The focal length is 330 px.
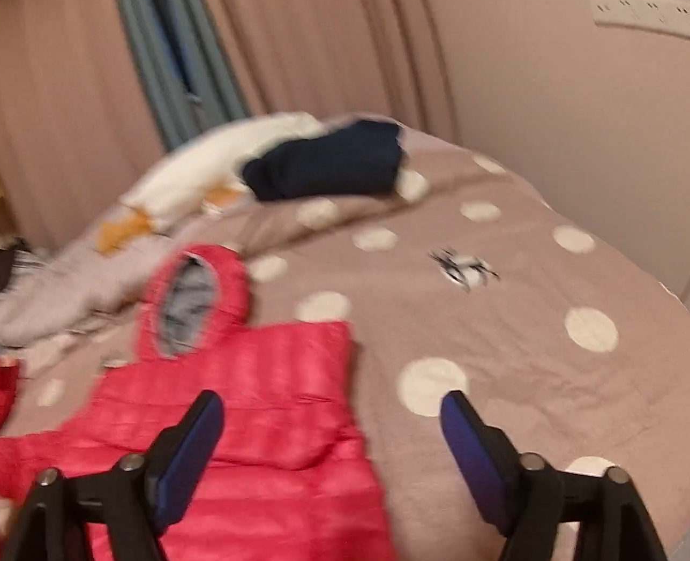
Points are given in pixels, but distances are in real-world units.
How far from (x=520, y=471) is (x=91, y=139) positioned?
1.66m

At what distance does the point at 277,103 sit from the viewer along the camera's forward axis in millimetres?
1153

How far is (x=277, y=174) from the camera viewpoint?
60.8cm

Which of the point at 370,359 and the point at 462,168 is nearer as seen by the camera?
the point at 370,359

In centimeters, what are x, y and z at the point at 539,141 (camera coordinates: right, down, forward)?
(62.7, -46.2, 86.1)

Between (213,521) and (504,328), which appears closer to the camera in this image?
(213,521)

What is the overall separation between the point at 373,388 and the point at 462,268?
0.679ft

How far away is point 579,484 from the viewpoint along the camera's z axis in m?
0.06

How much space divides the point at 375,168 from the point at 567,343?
43.6 cm

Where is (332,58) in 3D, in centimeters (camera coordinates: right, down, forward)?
(-4.1, -89.2, 109.9)

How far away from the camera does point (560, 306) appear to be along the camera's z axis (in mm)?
318

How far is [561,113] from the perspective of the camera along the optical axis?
0.71 metres

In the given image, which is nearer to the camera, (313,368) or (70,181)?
(313,368)

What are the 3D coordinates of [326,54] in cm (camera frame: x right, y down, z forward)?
(-6.6, -90.3, 108.5)

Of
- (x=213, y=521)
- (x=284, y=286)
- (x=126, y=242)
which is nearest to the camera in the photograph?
(x=213, y=521)

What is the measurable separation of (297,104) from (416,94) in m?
0.51

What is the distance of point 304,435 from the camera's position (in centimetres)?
24.6

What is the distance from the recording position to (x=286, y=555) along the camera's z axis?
16.7 cm

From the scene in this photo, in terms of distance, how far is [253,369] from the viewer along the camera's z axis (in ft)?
1.02

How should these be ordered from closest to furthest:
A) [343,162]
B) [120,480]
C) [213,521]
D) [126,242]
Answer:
[120,480] → [213,521] → [343,162] → [126,242]

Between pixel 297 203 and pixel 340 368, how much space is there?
39.9cm

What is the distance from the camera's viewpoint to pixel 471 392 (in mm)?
274

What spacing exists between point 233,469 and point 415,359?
0.678 ft
